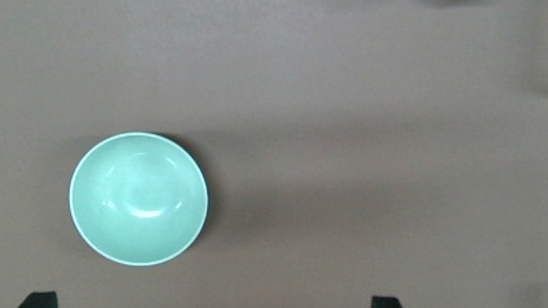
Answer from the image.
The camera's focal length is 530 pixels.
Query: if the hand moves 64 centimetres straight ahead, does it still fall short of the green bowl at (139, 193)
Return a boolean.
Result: false
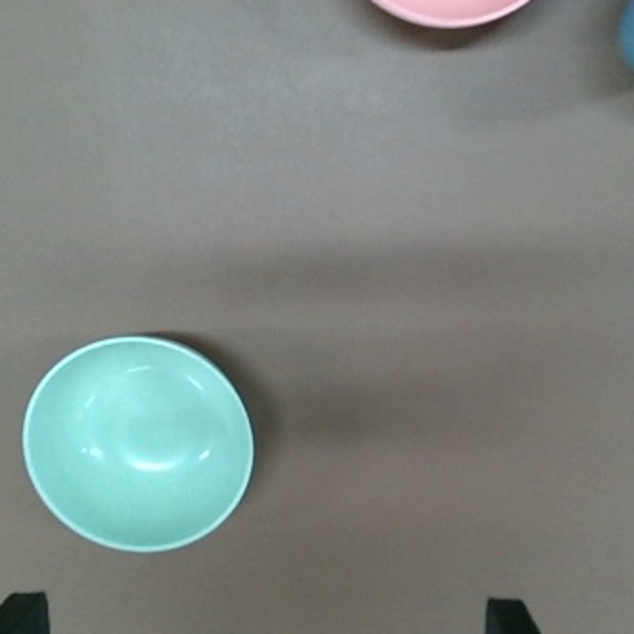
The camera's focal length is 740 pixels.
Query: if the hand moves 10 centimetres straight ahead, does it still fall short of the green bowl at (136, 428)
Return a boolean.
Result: true
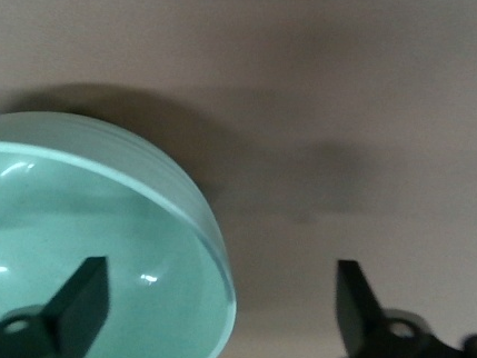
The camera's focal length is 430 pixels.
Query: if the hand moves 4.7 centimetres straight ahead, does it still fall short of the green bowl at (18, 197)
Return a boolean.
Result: false
